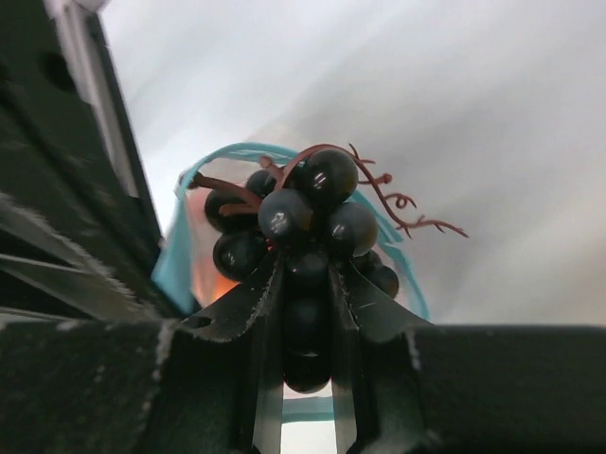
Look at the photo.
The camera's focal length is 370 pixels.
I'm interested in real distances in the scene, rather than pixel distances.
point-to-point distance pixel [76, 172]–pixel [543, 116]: 26 centimeters
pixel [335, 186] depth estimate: 14 centimeters
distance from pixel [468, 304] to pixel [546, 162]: 10 centimeters
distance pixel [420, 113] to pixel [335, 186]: 17 centimeters
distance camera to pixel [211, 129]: 38 centimeters
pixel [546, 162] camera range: 24 centimeters
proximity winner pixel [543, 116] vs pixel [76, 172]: pixel [76, 172]
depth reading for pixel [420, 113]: 28 centimeters
